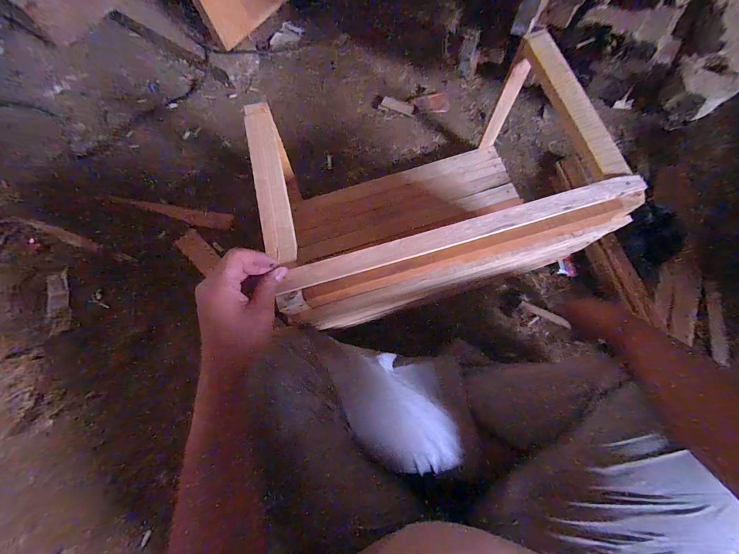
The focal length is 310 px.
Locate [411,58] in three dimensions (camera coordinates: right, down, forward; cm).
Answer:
(11.2, -58.9, 83.7)

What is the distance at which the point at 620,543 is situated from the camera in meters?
0.362

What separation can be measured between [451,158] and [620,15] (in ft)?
1.164

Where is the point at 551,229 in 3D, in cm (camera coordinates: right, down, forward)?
(25.2, -6.6, 43.1)

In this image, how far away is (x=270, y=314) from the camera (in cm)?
41.4

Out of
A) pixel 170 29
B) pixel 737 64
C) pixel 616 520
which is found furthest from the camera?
pixel 170 29

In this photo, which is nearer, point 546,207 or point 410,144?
point 546,207

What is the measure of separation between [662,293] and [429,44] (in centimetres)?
77.6

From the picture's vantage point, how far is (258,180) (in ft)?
1.489

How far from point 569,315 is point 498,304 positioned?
0.141m

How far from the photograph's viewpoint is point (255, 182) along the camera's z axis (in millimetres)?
455

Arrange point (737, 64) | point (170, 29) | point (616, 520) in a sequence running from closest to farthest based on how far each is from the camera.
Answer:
point (616, 520) → point (737, 64) → point (170, 29)

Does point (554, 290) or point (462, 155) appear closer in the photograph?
point (554, 290)

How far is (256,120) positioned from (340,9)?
0.601 m

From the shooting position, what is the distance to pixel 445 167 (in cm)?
75.8

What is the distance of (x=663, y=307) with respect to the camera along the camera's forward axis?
591 mm

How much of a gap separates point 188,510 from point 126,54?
0.989 metres

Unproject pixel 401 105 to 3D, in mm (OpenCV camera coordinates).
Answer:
(84, -448, 813)

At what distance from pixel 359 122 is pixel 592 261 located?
63.0cm

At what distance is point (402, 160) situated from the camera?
0.786 m

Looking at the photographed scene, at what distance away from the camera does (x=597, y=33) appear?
0.515 metres

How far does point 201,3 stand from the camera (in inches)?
28.80

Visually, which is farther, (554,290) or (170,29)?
(170,29)
